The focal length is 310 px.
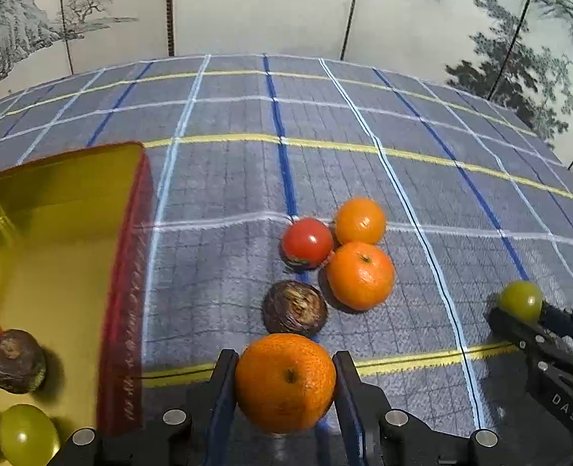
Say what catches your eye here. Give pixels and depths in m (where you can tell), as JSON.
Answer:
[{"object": "gold toffee tin", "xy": [31, 219], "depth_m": 0.199}, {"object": "green tomato", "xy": [26, 431]}, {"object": "dark brown fruit", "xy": [295, 307], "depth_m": 0.155}, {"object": "worktop", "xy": [232, 199], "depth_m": 0.231}, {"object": "red tomato", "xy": [308, 242], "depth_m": 0.180}]

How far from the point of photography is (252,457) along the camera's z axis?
11.5 cm

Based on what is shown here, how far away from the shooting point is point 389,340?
16.7cm

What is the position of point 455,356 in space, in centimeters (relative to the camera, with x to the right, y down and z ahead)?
(10.8, 7.4, 16.4)

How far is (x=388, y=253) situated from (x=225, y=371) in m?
0.156

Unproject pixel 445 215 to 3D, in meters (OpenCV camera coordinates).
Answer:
(0.143, -0.020, 0.253)

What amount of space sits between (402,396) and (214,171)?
8.57 inches

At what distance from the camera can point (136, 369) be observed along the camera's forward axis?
13.2 cm

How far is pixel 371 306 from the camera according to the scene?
0.548 feet

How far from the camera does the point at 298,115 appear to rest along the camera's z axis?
339mm

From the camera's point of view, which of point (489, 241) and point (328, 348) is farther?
point (489, 241)

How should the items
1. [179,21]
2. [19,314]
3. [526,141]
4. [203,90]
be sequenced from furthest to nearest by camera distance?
[179,21] → [526,141] → [203,90] → [19,314]

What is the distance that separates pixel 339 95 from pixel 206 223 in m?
0.294

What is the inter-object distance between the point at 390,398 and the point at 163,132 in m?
0.307

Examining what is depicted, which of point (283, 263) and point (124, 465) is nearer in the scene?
point (124, 465)

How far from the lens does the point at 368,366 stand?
0.155 meters

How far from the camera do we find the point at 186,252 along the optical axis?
0.195m

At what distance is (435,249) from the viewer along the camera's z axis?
22.2cm
